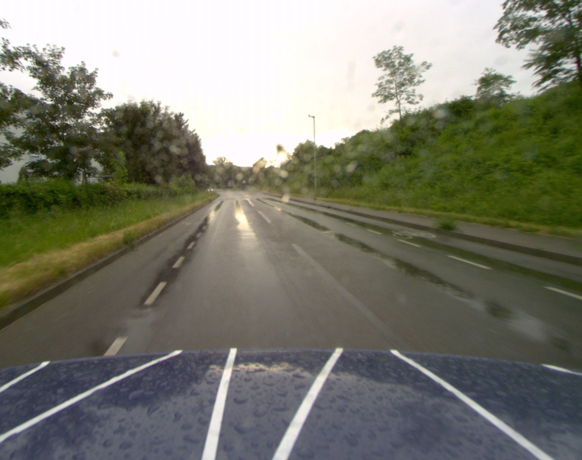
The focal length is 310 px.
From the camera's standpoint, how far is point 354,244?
9224 millimetres

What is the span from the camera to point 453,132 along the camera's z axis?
908 inches

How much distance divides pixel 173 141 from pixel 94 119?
16433 millimetres

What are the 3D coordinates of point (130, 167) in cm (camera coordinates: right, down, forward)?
(-1409, -534, 2493)

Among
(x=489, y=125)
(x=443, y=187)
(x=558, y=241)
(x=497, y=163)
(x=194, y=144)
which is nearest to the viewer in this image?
(x=558, y=241)

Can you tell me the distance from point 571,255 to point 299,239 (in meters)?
5.81

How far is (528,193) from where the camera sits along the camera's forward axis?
11947mm

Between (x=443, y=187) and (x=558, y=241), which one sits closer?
(x=558, y=241)

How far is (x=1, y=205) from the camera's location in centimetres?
838

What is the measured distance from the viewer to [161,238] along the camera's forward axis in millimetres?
10258

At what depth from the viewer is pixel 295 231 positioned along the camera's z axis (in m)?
11.6

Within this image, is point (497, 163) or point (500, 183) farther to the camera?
point (497, 163)

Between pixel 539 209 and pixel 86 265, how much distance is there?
12403 millimetres

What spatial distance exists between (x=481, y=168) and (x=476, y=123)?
8.86 m

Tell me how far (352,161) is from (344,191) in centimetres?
342

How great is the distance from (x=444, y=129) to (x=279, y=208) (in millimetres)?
13856

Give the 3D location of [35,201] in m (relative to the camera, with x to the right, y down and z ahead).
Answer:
(-9.39, -0.96, 9.97)

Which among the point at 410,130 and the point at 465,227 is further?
the point at 410,130

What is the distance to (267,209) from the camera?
22341 millimetres

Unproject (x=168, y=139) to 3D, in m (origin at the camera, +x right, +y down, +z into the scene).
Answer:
(-12.76, -9.30, 29.93)

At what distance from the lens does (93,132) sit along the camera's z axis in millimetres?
12956

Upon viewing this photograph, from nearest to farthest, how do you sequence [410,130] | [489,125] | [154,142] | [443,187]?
1. [443,187]
2. [489,125]
3. [410,130]
4. [154,142]

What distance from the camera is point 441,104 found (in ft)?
88.9
